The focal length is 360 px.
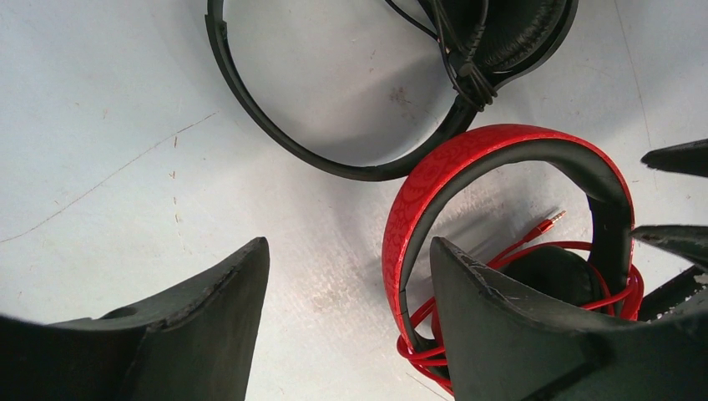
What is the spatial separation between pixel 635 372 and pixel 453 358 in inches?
2.84

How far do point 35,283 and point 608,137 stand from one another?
401 millimetres

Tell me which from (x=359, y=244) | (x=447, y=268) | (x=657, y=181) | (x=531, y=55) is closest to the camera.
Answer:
(x=447, y=268)

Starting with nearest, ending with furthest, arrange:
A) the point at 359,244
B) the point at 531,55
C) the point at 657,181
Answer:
the point at 531,55 → the point at 359,244 → the point at 657,181

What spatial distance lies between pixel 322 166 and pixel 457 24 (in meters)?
0.101

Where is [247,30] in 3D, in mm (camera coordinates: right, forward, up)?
(-62, 201, 96)

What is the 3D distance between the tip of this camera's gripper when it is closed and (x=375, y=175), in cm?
6.0

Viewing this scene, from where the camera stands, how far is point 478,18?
17.7 centimetres

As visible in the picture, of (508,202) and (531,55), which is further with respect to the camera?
(508,202)

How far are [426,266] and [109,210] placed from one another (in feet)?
0.686

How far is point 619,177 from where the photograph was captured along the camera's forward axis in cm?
19.5

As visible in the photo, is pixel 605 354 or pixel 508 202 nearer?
pixel 605 354

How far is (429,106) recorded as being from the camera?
0.776 feet

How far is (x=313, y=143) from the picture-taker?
0.739 ft

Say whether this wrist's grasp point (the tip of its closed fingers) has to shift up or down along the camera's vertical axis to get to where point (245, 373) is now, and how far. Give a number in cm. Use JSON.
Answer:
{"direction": "down", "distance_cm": 3.7}

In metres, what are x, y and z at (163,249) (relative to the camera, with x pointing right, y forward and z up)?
(-0.119, 0.220, -0.030)

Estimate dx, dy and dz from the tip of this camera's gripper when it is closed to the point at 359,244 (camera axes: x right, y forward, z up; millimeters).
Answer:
(4, 100, -12)

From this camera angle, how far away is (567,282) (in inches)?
8.91

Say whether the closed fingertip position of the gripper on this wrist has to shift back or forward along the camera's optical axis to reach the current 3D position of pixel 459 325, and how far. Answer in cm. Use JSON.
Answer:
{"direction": "back", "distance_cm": 4.2}

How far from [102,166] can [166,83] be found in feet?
0.197

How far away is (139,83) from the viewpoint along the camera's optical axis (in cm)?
19.6

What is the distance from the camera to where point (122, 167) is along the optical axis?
0.669ft

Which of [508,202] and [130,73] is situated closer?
[130,73]

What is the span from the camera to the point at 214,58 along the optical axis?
201 mm

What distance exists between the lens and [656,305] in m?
0.333

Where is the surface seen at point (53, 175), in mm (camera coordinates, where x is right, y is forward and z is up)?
(-168, 197, 15)

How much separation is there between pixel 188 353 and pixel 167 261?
0.170m
